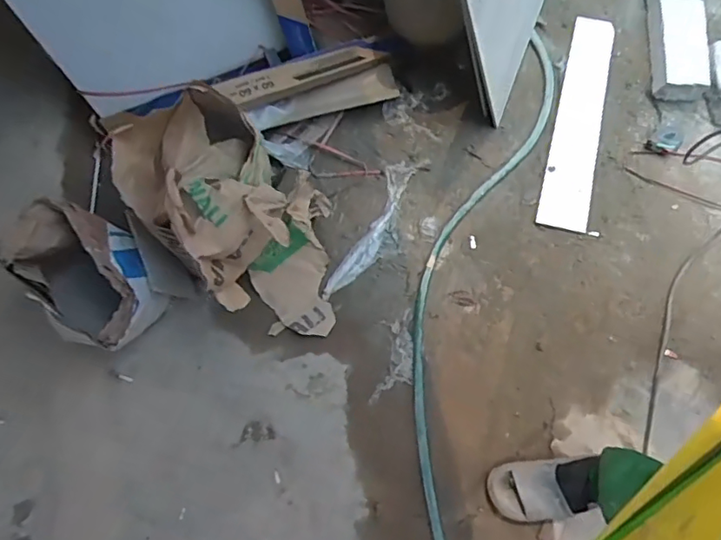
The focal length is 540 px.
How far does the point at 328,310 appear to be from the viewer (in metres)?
1.341

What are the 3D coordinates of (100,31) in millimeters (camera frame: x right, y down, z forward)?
(-656, -602, 1373)

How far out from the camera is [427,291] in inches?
52.27

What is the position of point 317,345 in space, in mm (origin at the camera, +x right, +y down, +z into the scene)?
(-104, 185, 1322)

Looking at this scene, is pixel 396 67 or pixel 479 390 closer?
pixel 479 390

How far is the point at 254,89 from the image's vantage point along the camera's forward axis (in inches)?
54.81

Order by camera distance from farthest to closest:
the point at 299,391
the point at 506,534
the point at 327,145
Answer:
the point at 327,145 > the point at 299,391 > the point at 506,534

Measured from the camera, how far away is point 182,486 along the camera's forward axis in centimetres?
128.2

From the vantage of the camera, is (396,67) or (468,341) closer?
(468,341)

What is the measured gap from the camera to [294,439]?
1.268 metres

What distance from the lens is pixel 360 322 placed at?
1.328 m

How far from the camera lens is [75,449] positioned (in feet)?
4.491

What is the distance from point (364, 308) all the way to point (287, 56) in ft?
2.365

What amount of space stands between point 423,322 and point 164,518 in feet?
2.504

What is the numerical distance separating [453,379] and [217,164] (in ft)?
2.324

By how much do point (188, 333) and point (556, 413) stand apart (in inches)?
35.51

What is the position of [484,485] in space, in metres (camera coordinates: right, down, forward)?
(0.272, 0.474, 1.194)

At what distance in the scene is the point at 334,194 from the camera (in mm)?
1404

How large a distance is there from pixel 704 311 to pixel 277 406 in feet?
3.393

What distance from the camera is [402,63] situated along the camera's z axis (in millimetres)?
1462

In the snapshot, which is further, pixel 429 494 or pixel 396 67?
pixel 396 67

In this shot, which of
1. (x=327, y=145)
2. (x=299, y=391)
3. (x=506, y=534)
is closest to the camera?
(x=506, y=534)

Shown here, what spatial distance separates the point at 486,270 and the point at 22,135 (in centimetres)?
135.3
